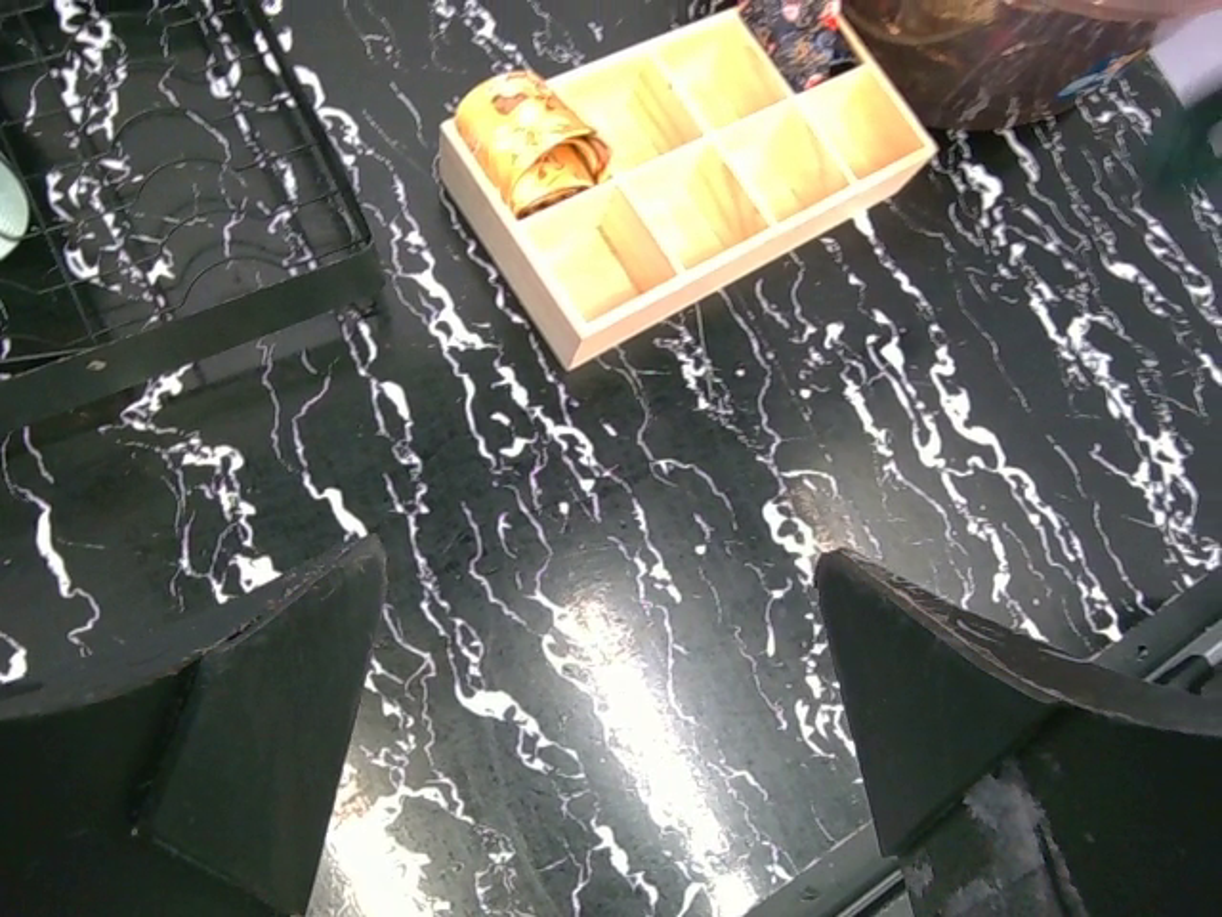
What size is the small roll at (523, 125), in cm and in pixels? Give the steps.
Real size ~ 7.9 cm
Edge pixels: (492, 79), (570, 196)
Apparent size = sqrt((570 - 492)**2 + (196 - 79)**2) = 141 px
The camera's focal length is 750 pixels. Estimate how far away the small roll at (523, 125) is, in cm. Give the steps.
Depth = focal length * real size / apparent size = 750 * 7.9 / 141 = 42.0 cm
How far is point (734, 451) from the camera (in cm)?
49.5
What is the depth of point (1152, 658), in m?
0.529
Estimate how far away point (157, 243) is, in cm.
44.4
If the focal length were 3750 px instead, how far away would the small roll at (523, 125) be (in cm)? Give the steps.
Depth = focal length * real size / apparent size = 3750 * 7.9 / 141 = 210.1 cm
